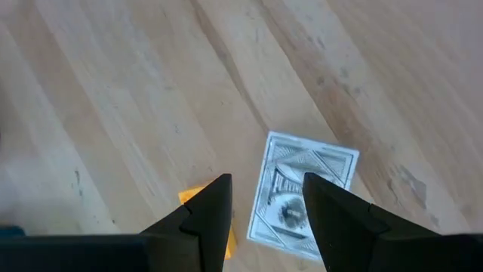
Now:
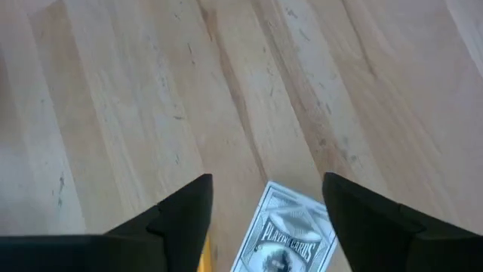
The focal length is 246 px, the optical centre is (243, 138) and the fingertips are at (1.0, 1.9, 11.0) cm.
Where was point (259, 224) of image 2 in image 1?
[267, 177]
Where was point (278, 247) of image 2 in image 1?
[291, 196]
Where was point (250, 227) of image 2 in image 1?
[260, 181]
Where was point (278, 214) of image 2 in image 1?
[285, 163]
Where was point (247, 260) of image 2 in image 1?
[262, 213]
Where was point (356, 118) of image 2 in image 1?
[354, 46]
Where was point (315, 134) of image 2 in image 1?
[311, 72]
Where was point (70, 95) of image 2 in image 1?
[63, 89]
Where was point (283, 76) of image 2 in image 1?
[264, 17]
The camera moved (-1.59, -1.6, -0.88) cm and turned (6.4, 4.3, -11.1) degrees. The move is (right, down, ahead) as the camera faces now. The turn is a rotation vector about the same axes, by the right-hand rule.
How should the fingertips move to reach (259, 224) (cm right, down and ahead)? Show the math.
Same point in image 1: (267, 177)
Lens distortion: small
Without the rotation = (267, 177) rotated by (-6.4, -4.3, 11.1) degrees = (238, 208)
Parallax in x = 238 - 259 = -21 px
Pixels from centre = 238 - 243 = -5 px
Depth = (focal length * move right - pixels from centre * move ahead) / parallax = (246 * (-1.59) - (-5) * (-0.88)) / (-21) = (-391.14 - 4.4) / (-21) = -395.54 / (-21) = 18.8 cm
Right of the camera = (x - centre x) * depth / focal length = (259 - 243) * 18.8 / 246 = 1.2 cm
Down from the camera = (y - centre y) * depth / focal length = (224 - 138) * 18.8 / 246 = 6.6 cm
From the fingertips = (right, down, depth) - fingertips = (1.2, 6.6, 18.8) - (1.0, 1.9, 11.0) = (0.2, 4.7, 7.8) cm
Between the fingers? no
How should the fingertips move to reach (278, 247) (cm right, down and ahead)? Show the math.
Same point in image 1: (291, 196)
Lens distortion: small
Without the rotation = (291, 196) rotated by (-6.4, -4.3, 11.1) degrees = (259, 232)
Parallax in x = 259 - 278 = -19 px
Pixels from centre = 259 - 243 = 16 px
Depth = (focal length * move right - pixels from centre * move ahead) / parallax = (246 * (-1.59) - 16 * (-0.88)) / (-19) = (-391.14 - (-14.08)) / (-19) = -377.06 / (-19) = 19.8 cm
Right of the camera = (x - centre x) * depth / focal length = (278 - 243) * 19.8 / 246 = 2.8 cm
Down from the camera = (y - centre y) * depth / focal length = (247 - 138) * 19.8 / 246 = 8.8 cm
From the fingertips = (right, down, depth) - fingertips = (2.8, 8.8, 19.8) - (1.0, 1.9, 11.0) = (1.8, 6.9, 8.8) cm
Between the fingers? no
